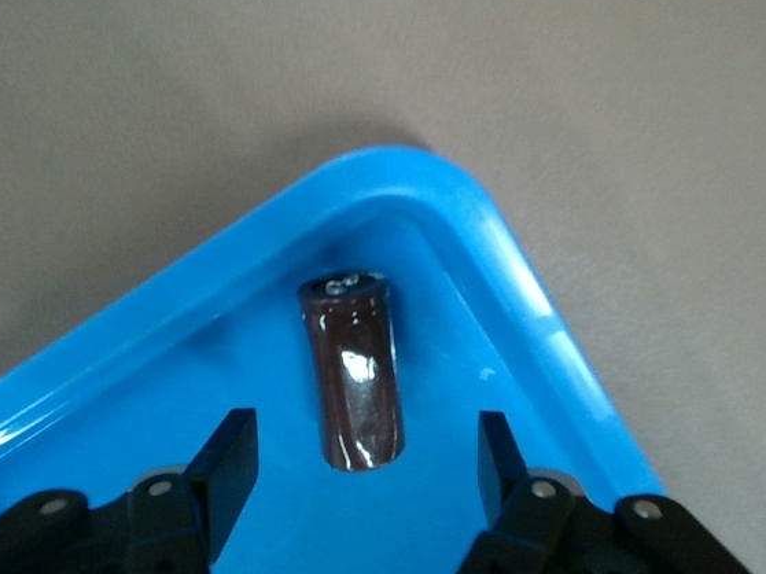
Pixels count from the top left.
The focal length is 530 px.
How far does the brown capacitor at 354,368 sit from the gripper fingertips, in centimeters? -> The brown capacitor at 354,368 is 2.6 cm away.
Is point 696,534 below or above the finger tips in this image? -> In the image, point 696,534 is below the finger tips.
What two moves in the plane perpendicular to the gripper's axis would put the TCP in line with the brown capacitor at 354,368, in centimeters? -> You'd move 0.4 cm left and 2.5 cm up.
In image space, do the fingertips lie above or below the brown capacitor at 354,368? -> The fingertips appear below the brown capacitor at 354,368 in the photo.
